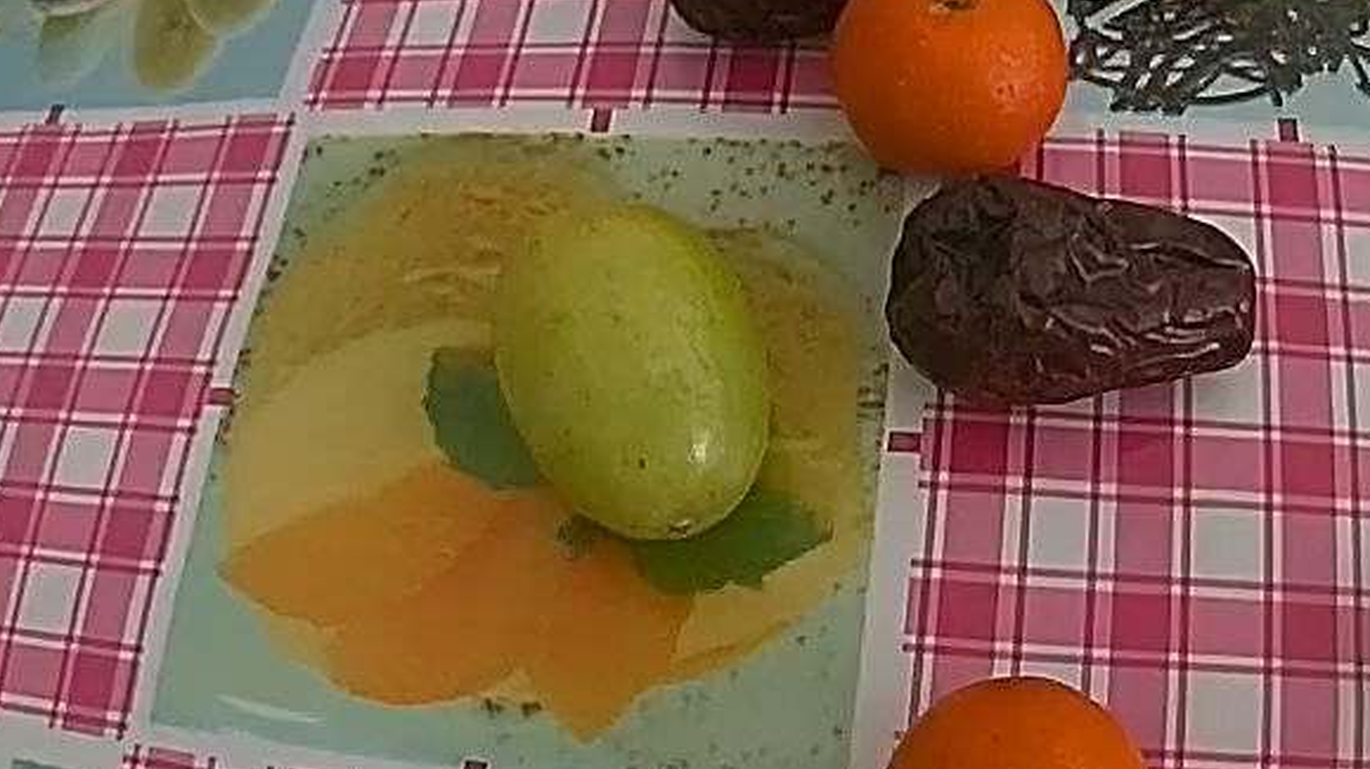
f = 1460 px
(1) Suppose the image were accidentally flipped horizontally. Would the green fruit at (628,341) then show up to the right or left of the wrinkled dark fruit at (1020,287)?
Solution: right
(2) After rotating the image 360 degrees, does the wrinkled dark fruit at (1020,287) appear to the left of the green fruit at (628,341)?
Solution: no
